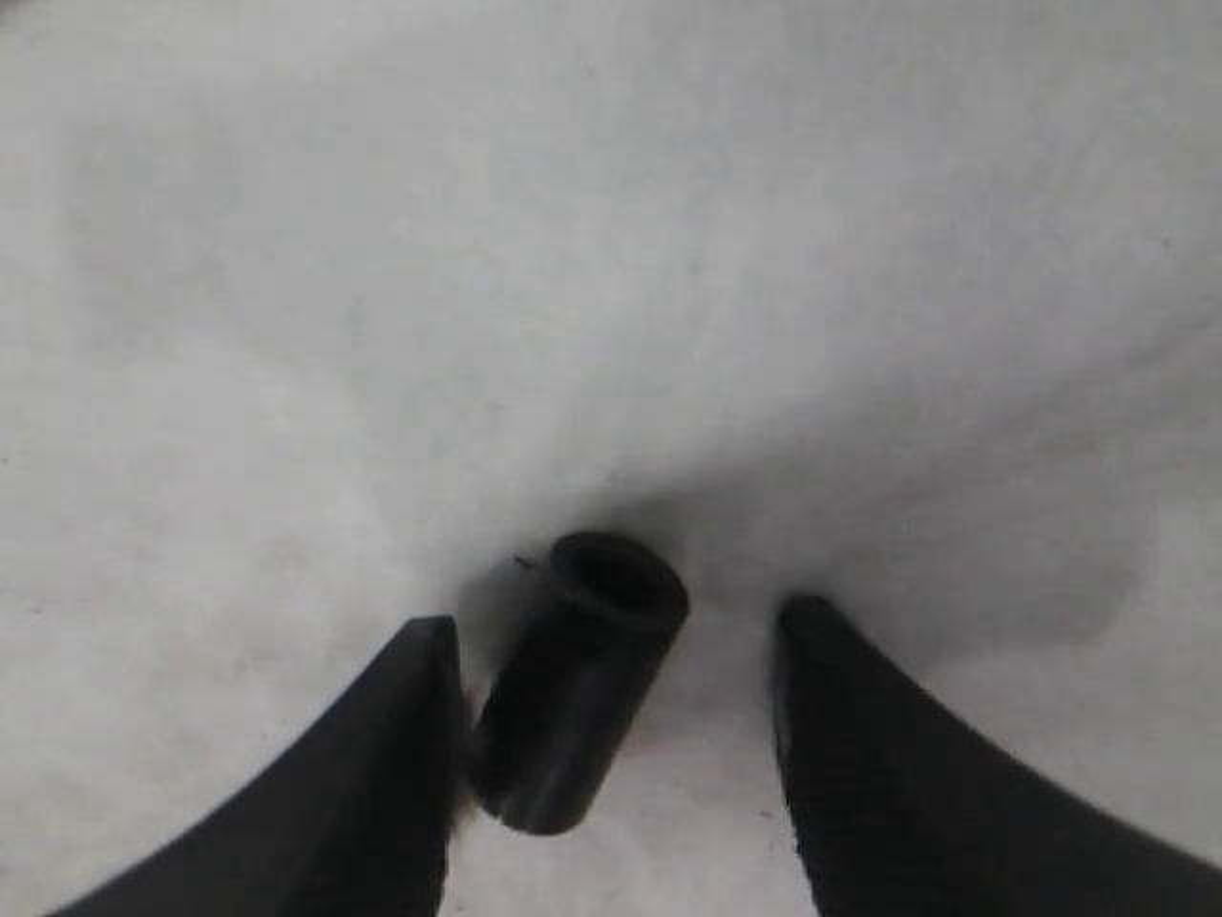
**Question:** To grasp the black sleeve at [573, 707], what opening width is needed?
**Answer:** 1.7 centimeters

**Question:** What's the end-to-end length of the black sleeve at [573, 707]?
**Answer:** 3.8 centimeters

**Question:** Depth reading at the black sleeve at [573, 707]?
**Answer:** 11.4 centimeters

